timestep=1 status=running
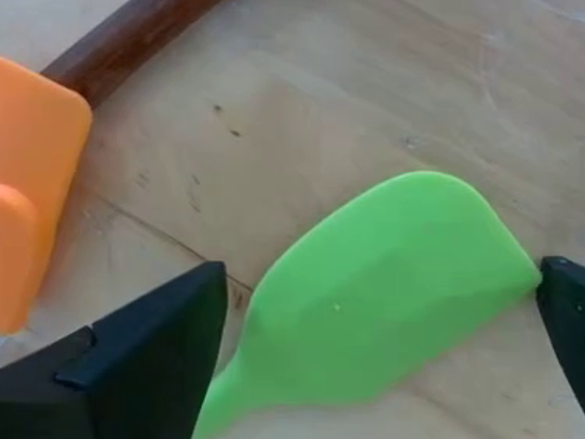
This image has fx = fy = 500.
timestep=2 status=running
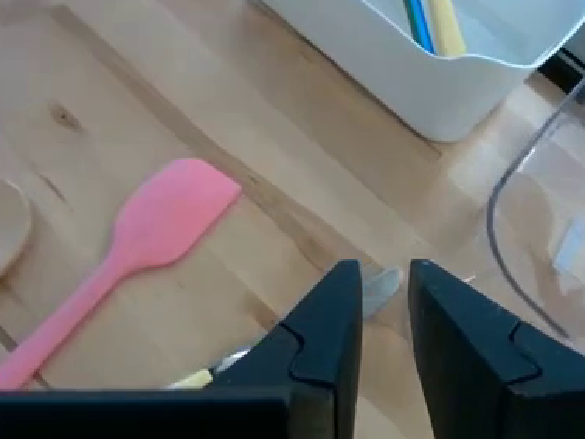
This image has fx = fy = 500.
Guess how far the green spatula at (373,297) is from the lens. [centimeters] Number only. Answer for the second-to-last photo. 9.9
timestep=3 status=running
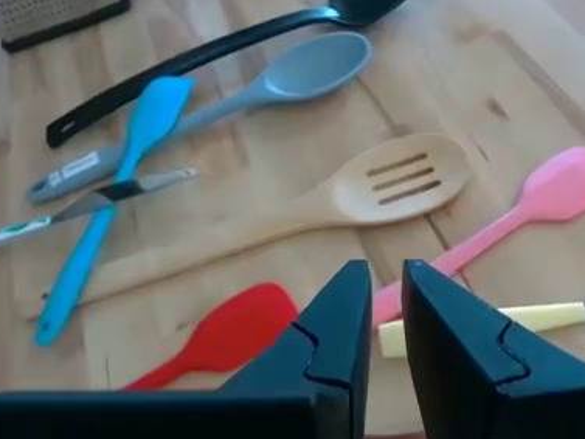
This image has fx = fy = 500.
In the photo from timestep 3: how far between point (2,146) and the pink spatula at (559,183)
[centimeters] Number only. 42.6
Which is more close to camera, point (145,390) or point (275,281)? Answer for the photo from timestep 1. point (145,390)
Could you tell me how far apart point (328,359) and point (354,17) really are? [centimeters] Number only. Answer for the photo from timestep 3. 38.5
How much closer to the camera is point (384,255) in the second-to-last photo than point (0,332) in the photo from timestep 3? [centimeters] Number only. 7.2
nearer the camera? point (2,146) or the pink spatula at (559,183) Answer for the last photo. pink spatula at (559,183)
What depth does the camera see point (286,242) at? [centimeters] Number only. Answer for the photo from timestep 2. 26.1
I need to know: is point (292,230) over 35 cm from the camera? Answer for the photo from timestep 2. No
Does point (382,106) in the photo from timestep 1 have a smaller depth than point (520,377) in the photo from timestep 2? No
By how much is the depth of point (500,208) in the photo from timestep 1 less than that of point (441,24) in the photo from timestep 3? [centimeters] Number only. 30.0
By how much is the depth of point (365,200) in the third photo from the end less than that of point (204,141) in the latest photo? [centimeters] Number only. 28.9
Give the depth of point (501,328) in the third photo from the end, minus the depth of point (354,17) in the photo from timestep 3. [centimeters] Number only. -30.4
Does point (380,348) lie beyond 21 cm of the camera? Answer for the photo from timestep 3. Yes
